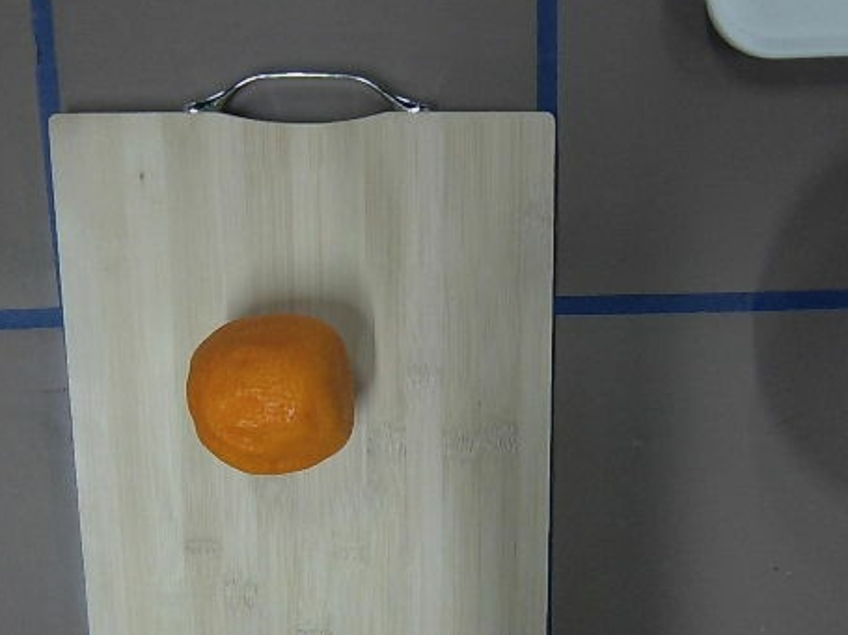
### Would the orange make it through a 0.1 m-wide passage?
Yes.

### If I'm looking through this camera, how far away is the bamboo cutting board?
~0.450 m.

### How far does the bamboo cutting board at pixel (375, 578) sit from the orange at pixel (269, 377)?
~0.143 m.

